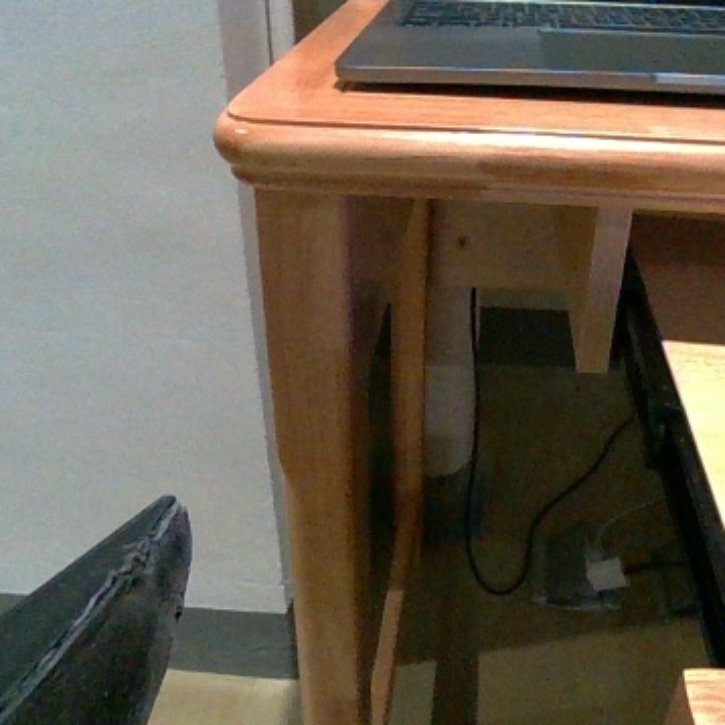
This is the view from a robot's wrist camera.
> With 40 cm more along my pointing direction, would I still be short of the desk leg at column 327, row 250? Write 1 for yes and 0 for no.
0
> So is the desk leg at column 327, row 250 left of the fingers, or right of them?
Left
